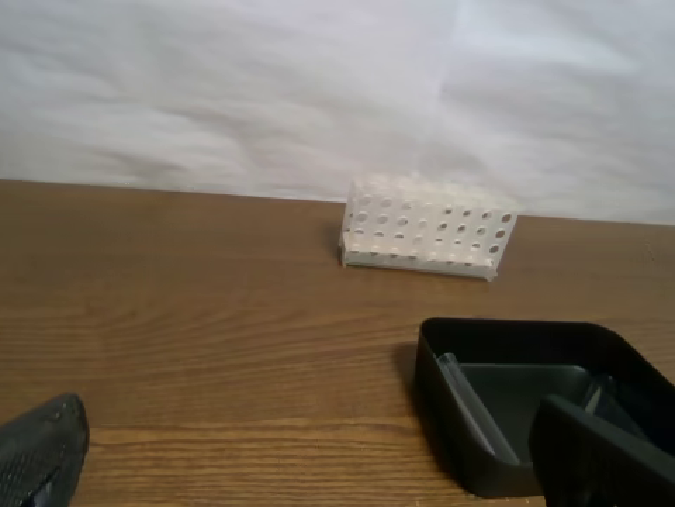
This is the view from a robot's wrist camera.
- To grab the black plastic tray at (494,364), do I steer left or right?
- Right.
- To grab the white perforated rack at (422,226), do I steer left or right?
- Right.
- Along the gripper's axis, how far is the black plastic tray at (494,364) ahead of the jaws?
- 245 mm.
- Along the direction of approach, how far does the white perforated rack at (422,226) lie ahead of the tips?
- 387 mm.
